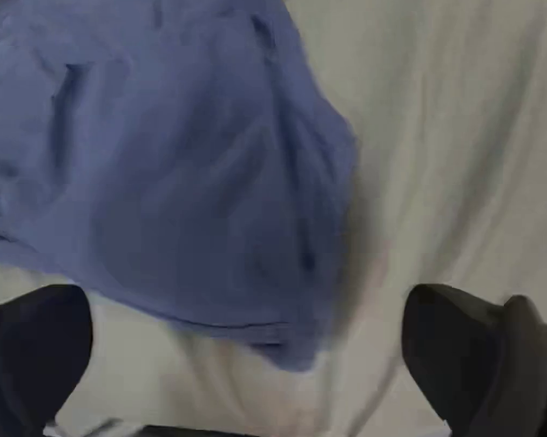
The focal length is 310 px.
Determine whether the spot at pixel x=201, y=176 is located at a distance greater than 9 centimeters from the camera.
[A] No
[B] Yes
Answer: B
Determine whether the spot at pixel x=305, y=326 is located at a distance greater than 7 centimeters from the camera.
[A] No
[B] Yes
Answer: B
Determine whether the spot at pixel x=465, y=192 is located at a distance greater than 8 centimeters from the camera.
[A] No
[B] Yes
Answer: B
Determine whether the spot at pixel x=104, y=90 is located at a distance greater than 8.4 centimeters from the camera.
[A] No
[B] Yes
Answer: B
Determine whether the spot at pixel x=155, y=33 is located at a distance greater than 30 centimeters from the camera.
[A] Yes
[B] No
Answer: B
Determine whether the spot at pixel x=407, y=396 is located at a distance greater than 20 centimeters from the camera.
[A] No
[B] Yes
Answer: A
